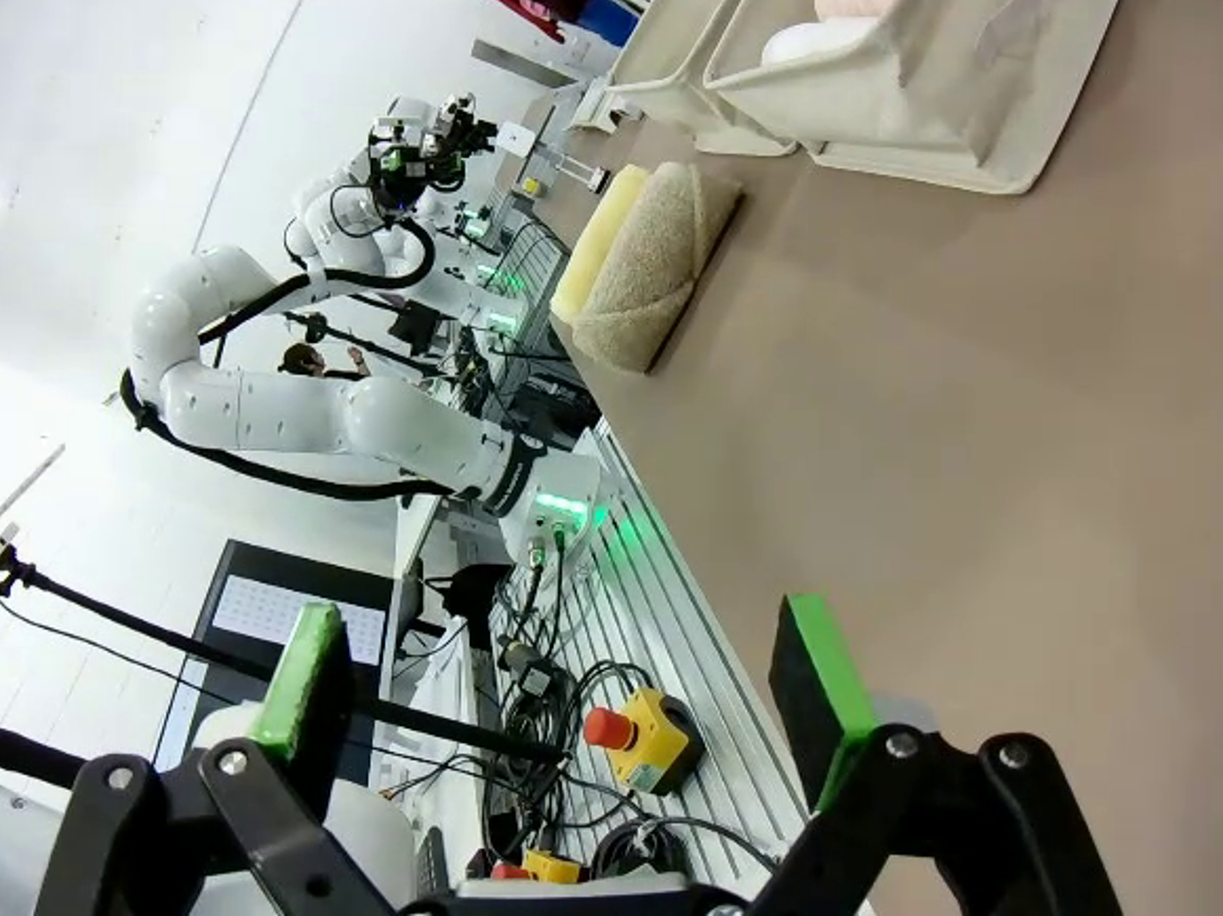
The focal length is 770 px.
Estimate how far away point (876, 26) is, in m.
0.314
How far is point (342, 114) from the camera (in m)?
4.429
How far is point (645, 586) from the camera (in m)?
0.902
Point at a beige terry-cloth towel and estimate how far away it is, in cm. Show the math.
Location: (676, 222)
Endpoints: (606, 361), (700, 173)
Size in the image = √((700 − 606)² + (361 − 173)²) = 210 px
Actual size ≈ 20.1 cm
Depth = focal length × actual size / size in the image = 770 × 20.1 / 210 = 73.7 cm
